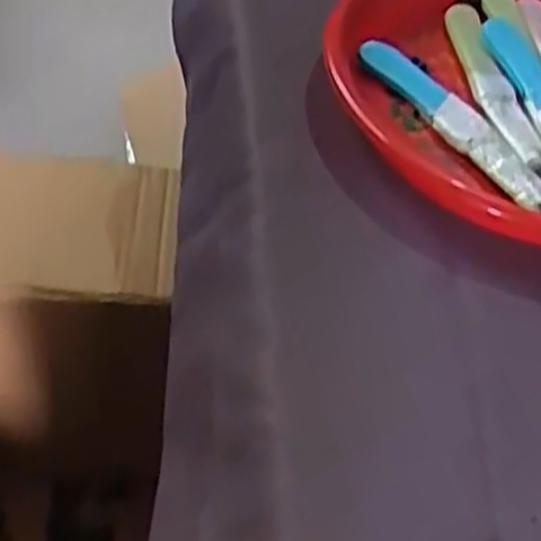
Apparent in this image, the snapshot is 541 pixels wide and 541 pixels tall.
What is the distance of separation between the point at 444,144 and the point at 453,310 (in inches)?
4.18

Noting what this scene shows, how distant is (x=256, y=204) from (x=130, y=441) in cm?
45.6

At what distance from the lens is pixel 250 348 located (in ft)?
1.292

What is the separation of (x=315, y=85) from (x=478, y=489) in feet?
0.855

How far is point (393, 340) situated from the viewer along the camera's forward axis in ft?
1.291

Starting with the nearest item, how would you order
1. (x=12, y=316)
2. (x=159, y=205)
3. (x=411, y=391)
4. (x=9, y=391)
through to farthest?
(x=411, y=391)
(x=12, y=316)
(x=9, y=391)
(x=159, y=205)

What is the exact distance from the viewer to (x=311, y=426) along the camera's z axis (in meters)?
0.358

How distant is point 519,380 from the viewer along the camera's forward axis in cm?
38.7

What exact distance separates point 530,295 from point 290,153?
0.455ft

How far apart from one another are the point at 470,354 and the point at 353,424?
0.069m

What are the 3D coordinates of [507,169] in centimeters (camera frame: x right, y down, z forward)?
(12.1, -5.2, 46.0)

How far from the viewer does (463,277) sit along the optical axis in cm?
42.8

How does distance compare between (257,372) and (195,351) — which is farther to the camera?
(195,351)

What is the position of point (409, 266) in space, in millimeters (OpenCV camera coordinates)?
(67, -2, 426)

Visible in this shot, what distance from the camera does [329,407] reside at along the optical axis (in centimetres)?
36.6

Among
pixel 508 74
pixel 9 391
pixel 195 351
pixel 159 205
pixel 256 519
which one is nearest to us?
pixel 256 519

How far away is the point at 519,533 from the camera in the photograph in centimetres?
33.4

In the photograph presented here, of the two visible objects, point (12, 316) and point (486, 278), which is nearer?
point (486, 278)

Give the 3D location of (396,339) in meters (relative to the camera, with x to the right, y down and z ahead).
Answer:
(0.056, 0.031, 0.394)

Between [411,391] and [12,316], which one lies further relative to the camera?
[12,316]

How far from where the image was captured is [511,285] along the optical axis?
1.401 feet

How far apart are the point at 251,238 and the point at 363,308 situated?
6.8 centimetres

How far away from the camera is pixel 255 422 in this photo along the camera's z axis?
0.365m
